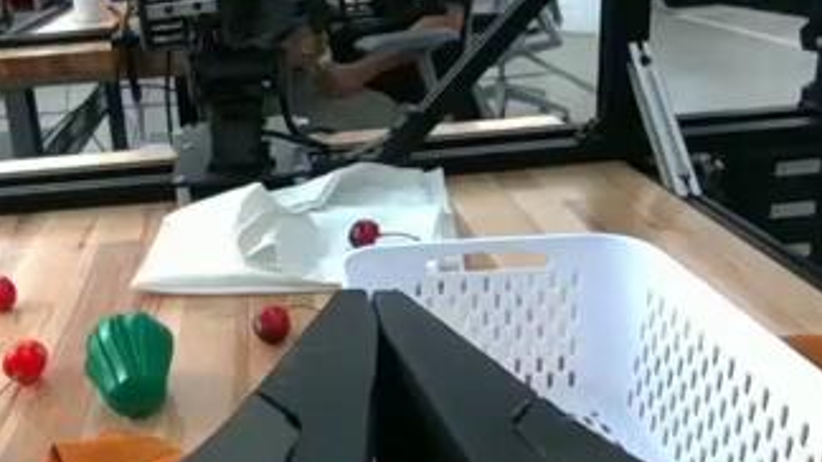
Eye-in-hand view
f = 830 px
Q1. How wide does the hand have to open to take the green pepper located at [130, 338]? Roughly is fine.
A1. 4 cm.

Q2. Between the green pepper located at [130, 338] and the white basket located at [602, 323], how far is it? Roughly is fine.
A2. 24 cm.

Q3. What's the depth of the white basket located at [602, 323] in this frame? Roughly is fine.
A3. 40 cm.

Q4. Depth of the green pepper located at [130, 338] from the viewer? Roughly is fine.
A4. 44 cm.

